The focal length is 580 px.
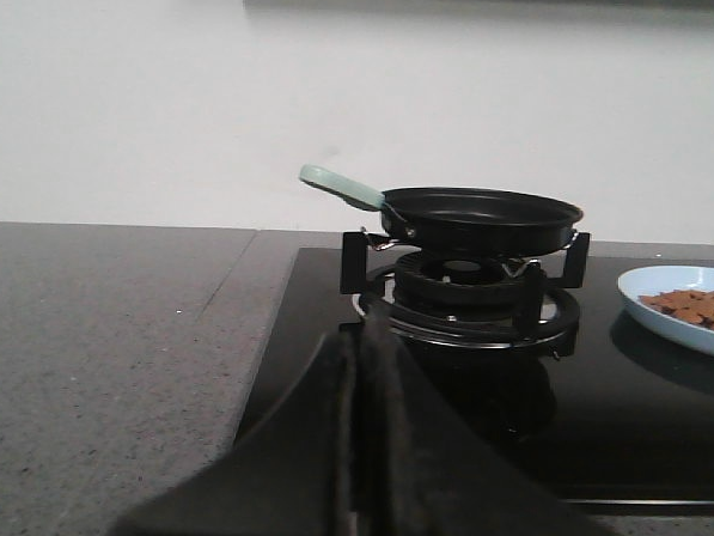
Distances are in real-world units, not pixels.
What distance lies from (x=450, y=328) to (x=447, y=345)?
0.038 ft

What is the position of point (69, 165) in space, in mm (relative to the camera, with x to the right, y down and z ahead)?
(-348, -124, 718)

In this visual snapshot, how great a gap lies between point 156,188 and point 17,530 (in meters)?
0.540

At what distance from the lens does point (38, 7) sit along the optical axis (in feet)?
2.163

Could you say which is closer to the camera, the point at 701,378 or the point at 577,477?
the point at 577,477

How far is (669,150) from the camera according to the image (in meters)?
0.722

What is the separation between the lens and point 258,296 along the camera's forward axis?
510 mm

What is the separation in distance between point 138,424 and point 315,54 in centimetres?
49.7

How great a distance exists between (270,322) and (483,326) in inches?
6.32

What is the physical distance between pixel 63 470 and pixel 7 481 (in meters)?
0.023

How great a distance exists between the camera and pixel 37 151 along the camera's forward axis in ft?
2.336

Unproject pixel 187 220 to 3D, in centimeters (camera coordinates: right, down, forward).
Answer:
(-21.4, -6.0, 74.3)

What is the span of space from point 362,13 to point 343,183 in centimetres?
36.5

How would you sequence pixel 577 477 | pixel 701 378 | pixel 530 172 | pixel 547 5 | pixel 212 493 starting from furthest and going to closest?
pixel 530 172, pixel 547 5, pixel 701 378, pixel 577 477, pixel 212 493

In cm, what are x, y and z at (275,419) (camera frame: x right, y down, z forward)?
(-1.2, 2.2, 8.7)

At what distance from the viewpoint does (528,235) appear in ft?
1.272

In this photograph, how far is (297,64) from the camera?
0.684 meters

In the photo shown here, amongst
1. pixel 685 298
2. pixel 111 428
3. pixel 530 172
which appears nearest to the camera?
pixel 111 428

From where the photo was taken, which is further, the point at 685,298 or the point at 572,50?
the point at 572,50

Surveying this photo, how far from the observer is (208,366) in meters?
0.380

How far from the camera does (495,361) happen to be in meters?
0.389

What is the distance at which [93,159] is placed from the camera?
716 mm

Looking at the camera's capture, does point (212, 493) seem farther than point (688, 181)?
No
